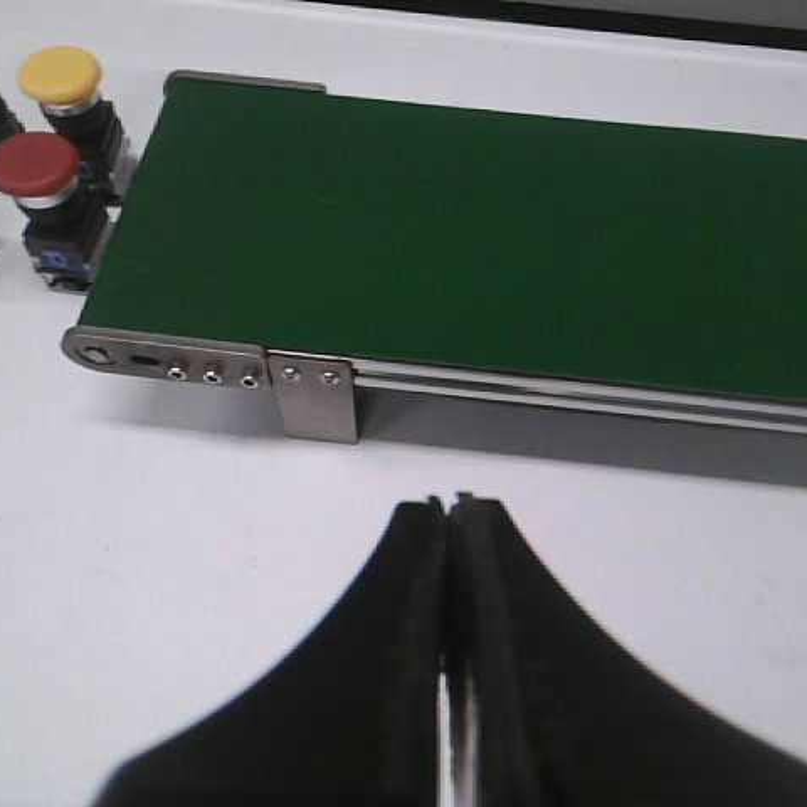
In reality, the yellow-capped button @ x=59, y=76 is 3.7cm wide.
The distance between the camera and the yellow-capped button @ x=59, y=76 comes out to 39.1cm.
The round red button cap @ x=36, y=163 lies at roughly 36.2cm from the camera.
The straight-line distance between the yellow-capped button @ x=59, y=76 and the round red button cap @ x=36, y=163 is 5.6cm.
